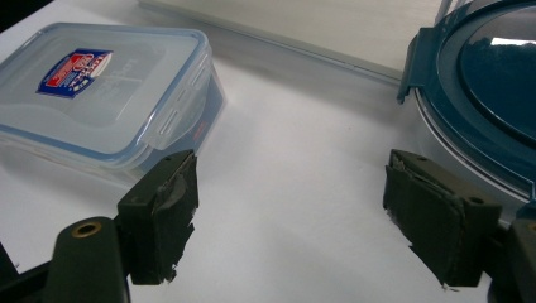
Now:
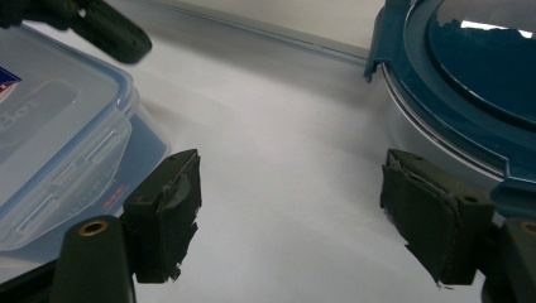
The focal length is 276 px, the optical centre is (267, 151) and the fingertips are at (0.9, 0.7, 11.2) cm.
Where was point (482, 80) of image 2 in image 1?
[510, 108]
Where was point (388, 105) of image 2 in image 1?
[418, 124]
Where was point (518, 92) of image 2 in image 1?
out of view
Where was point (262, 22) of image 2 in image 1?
[301, 41]
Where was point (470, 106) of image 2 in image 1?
[498, 131]
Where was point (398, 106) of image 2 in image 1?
[428, 126]
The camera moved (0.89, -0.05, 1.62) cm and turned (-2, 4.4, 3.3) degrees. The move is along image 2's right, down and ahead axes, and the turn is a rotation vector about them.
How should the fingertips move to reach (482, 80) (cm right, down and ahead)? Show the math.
Match in image 1: (510, 108)
Lens distortion: small
With the camera's turn undone = (510, 108) rotated by (2, -4.4, -3.3) degrees = (473, 88)
Shift in x = 473 - 482 = -9 px, too small to triangulate
Estimated depth ≈ 11.8 cm
Right of the camera = (x - centre x) × depth / focal length = (482 - 267) × 11.8 / 276 = 9.2 cm
Down from the camera = (y - centre y) × depth / focal length = (80 - 151) × 11.8 / 276 = -3.0 cm
Offset = (right, down, depth) - fingertips = (9.2, -3.0, 11.8) - (0.9, 0.7, 11.2) = (8.3, -3.7, 0.6) cm
Would the fingertips close on that exact spot? no
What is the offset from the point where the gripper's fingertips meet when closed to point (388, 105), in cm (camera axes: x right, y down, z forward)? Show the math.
Match in image 1: (418, 124)
Lens distortion: small
With the camera's turn undone = (418, 124) rotated by (2, -4.4, -3.3) degrees = (390, 108)
Shift in y = 108 - 105 = 3 px, too small to triangulate
Estimated depth ≈ 20.0 cm
Right of the camera = (x - centre x) × depth / focal length = (388 - 267) × 20.0 / 276 = 8.8 cm
Down from the camera = (y - centre y) × depth / focal length = (105 - 151) × 20.0 / 276 = -3.3 cm
Offset = (right, down, depth) - fingertips = (8.8, -3.3, 20.0) - (0.9, 0.7, 11.2) = (7.9, -4.0, 8.8) cm
Would the fingertips close on that exact spot? no
